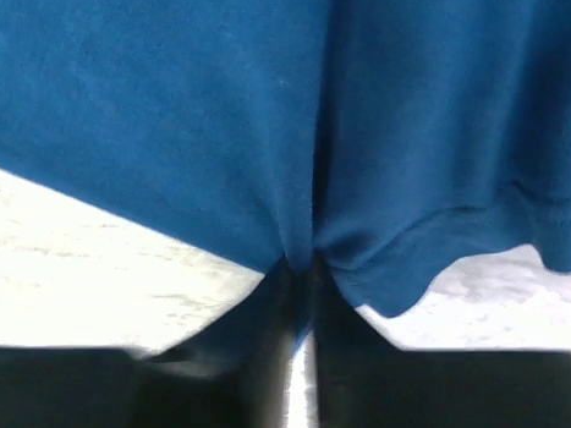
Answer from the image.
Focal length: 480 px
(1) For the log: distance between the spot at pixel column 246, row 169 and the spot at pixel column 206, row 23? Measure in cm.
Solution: The distance of the spot at pixel column 246, row 169 from the spot at pixel column 206, row 23 is about 3.8 centimeters.
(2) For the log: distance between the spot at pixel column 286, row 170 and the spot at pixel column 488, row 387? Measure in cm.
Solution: The distance of the spot at pixel column 286, row 170 from the spot at pixel column 488, row 387 is about 9.2 centimeters.
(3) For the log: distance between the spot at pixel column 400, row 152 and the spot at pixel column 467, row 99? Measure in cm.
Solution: The distance of the spot at pixel column 400, row 152 from the spot at pixel column 467, row 99 is about 2.0 centimeters.
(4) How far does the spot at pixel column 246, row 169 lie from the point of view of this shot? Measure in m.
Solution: The spot at pixel column 246, row 169 lies at roughly 0.123 meters from the camera.
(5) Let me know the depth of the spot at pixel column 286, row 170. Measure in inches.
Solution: From where the picture was taken, the spot at pixel column 286, row 170 is about 4.7 inches away.
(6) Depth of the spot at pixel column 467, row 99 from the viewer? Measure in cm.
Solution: The z-distance from the camera to the spot at pixel column 467, row 99 is 10.8 centimeters.
